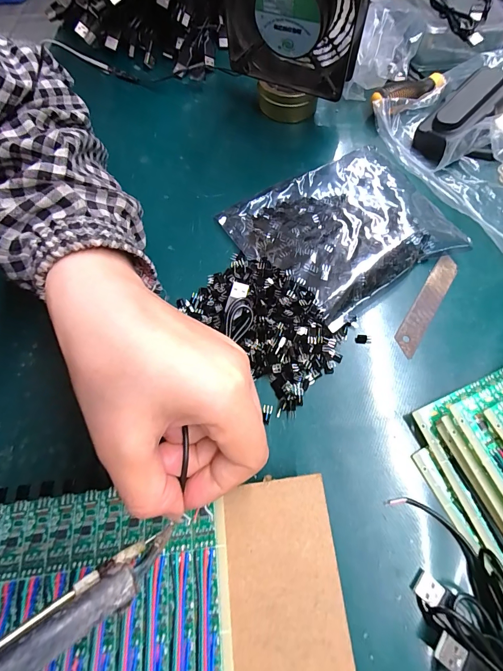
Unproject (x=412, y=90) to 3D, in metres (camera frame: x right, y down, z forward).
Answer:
(0.168, -0.255, 0.308)

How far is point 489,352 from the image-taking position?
24.9 centimetres

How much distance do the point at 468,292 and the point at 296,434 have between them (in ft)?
0.584

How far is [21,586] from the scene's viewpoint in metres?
0.196

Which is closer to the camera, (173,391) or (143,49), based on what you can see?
(173,391)

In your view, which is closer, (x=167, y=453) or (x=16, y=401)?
(x=167, y=453)

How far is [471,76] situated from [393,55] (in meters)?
0.083

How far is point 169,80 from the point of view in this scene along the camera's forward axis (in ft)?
1.168

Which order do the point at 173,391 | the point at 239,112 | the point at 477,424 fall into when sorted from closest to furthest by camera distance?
the point at 173,391 < the point at 477,424 < the point at 239,112

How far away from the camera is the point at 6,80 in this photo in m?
0.198

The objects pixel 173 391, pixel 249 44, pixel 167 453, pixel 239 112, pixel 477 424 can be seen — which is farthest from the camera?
pixel 239 112

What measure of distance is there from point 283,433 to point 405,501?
8.4cm

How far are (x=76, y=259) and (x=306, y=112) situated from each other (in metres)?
0.286

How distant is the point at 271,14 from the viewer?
24.9 centimetres

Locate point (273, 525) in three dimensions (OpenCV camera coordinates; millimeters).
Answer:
(13, 95, 198)

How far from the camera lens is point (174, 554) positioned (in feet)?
0.643

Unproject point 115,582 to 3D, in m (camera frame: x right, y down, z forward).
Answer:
(-0.054, 0.097, 0.163)

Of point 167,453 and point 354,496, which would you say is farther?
point 354,496

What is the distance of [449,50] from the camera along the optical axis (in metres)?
0.337

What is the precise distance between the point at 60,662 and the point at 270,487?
0.116 metres

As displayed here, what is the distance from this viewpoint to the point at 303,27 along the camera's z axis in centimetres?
24.7

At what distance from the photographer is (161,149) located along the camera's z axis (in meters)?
0.328

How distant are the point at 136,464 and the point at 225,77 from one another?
1.301 ft
